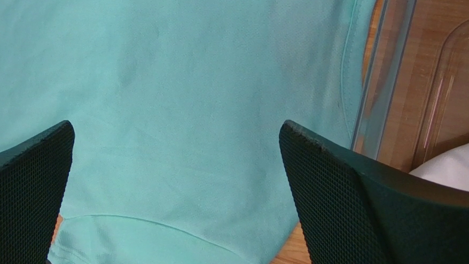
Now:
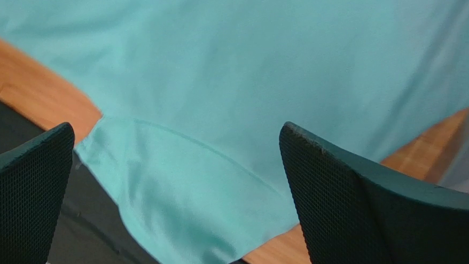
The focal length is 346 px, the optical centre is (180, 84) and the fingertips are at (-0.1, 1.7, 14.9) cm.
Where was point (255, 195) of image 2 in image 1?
[215, 259]
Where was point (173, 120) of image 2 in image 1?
[125, 207]
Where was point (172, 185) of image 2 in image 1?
out of view
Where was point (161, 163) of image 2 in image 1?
[127, 249]
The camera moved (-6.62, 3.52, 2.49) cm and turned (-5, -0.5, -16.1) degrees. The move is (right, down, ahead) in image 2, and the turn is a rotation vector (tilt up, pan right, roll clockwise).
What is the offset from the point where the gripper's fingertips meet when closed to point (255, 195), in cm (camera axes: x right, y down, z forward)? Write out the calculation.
Match in image 1: (215, 259)
Lens distortion: small
With the camera's turn undone = (215, 259) rotated by (5, 0.5, 16.1) degrees = (173, 226)
Shift in x = 173 - 255 = -82 px
Pixels from centre = 173 - 180 = -7 px
Depth = (focal length * move right - pixels from centre * move ahead) / shift = (346 * (-6.62) - (-7) * 2.49) / (-82) = (-2290.52 - (-17.43)) / (-82) = -2273.09 / (-82) = 27.7 cm
Right of the camera = (x - centre x) * depth / focal length = (255 - 180) * 27.7 / 346 = 6.0 cm
Down from the camera = (y - centre y) * depth / focal length = (195 - 84) * 27.7 / 346 = 8.9 cm
From the fingertips = (right, down, depth) - fingertips = (6.0, 8.9, 27.7) - (-0.1, 1.7, 14.9) = (6.1, 7.2, 12.8) cm
Between the fingers? no
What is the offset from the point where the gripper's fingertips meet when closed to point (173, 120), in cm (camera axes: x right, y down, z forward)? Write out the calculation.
Match in image 1: (125, 207)
Lens distortion: small
With the camera's turn undone = (125, 207) rotated by (5, 0.5, 16.1) degrees = (102, 155)
Shift in x = 102 - 173 = -71 px
Pixels from centre = 102 - 180 = -78 px
Depth = (focal length * move right - pixels from centre * move ahead) / shift = (346 * (-6.62) - (-78) * 2.49) / (-71) = (-2290.52 - (-194.22)) / (-71) = -2096.3 / (-71) = 29.5 cm
Right of the camera = (x - centre x) * depth / focal length = (173 - 180) * 29.5 / 346 = -0.6 cm
Down from the camera = (y - centre y) * depth / focal length = (120 - 84) * 29.5 / 346 = 3.1 cm
From the fingertips = (right, down, depth) - fingertips = (-0.6, 3.1, 29.5) - (-0.1, 1.7, 14.9) = (-0.5, 1.4, 14.6) cm
Between the fingers? no
